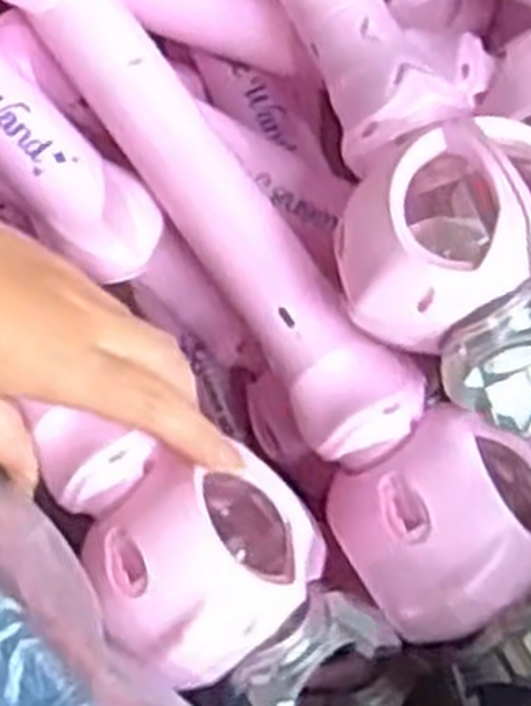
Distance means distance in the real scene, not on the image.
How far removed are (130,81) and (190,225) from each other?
6.5cm

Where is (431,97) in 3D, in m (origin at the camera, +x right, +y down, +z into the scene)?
(0.063, -0.098, 0.442)

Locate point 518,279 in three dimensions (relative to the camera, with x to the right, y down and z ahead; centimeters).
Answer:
(8.7, -2.6, 41.1)

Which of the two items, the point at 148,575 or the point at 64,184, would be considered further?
the point at 64,184

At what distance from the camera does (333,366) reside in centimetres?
45.7

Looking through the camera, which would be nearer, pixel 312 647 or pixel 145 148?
pixel 312 647

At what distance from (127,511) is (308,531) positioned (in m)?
0.068

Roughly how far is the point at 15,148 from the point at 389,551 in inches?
8.56

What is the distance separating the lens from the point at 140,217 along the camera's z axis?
1.570ft

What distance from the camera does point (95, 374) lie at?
15.89 inches

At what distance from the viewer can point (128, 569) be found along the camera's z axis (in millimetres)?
419

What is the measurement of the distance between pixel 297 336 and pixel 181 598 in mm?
113

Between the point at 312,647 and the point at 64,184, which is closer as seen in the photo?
the point at 312,647

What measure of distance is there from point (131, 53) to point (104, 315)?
118 mm

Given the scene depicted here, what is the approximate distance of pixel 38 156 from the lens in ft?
1.553

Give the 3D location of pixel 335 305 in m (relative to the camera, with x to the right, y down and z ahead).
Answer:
(0.027, -0.019, 0.460)

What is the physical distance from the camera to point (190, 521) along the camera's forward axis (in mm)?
416

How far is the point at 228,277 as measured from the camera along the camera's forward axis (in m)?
0.471

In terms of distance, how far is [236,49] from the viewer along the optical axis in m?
0.527

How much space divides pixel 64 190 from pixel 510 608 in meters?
0.235

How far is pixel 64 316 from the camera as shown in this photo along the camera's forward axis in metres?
0.408
